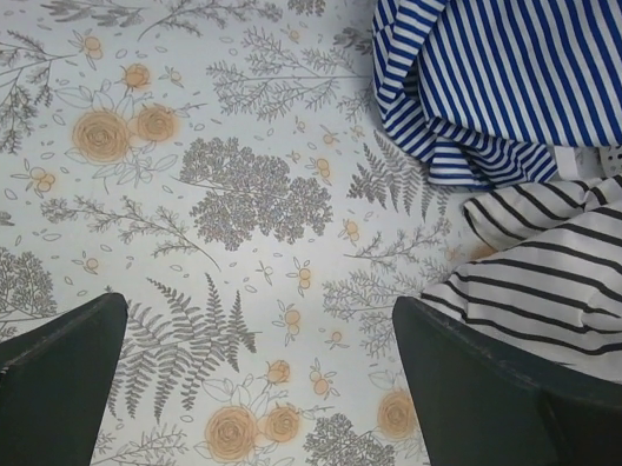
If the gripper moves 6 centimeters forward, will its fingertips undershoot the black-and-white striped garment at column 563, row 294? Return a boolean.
True
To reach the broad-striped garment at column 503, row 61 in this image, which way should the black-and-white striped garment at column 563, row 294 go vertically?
up
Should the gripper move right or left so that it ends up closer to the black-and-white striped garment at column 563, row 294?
right
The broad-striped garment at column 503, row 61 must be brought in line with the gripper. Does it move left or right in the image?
left
